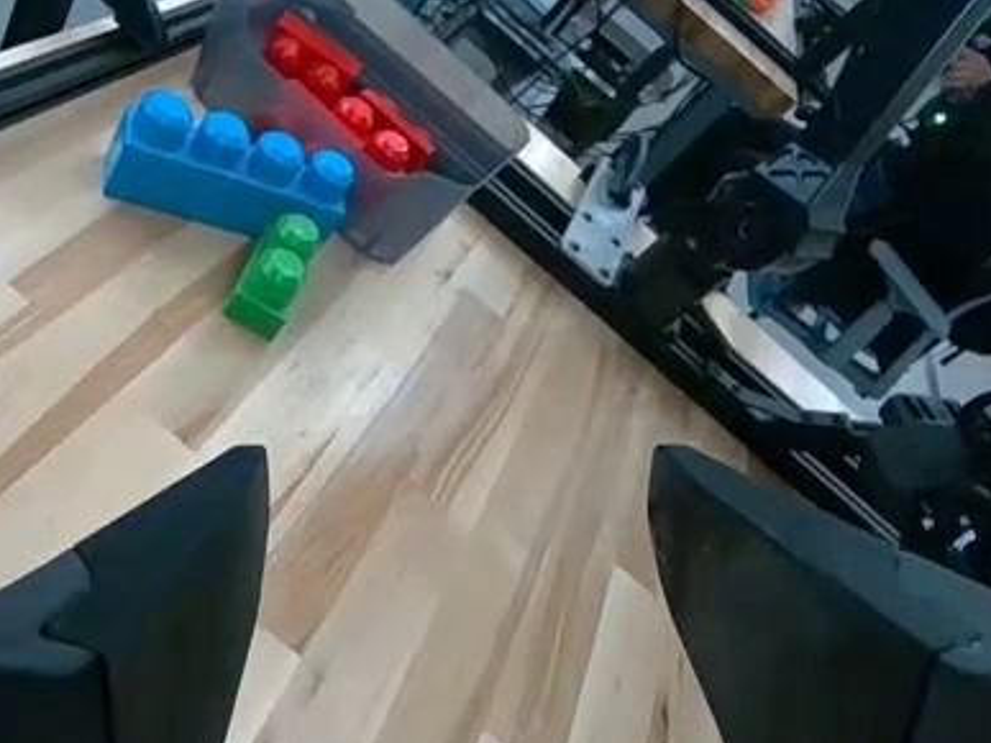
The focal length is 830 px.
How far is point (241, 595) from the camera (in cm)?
9.1
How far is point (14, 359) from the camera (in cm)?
35.3
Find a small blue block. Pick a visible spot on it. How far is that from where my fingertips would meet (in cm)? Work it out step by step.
Where the fingertips would meet: at (469, 488), depth: about 11.0 cm
Small blue block: at (190, 170), depth: about 43.1 cm
Forward = object depth - fingertip depth = 43.1 - 11.0 = 32.1 cm
Right of the fingertips: about -11.5 cm
Down from the fingertips: about -10.9 cm
Distance = sqrt(forward^2 + right^2 + down^2) = sqrt(32.1^2 + (-11.5)^2 + (-10.9)^2) = 35.8 cm
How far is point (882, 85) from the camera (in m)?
0.513
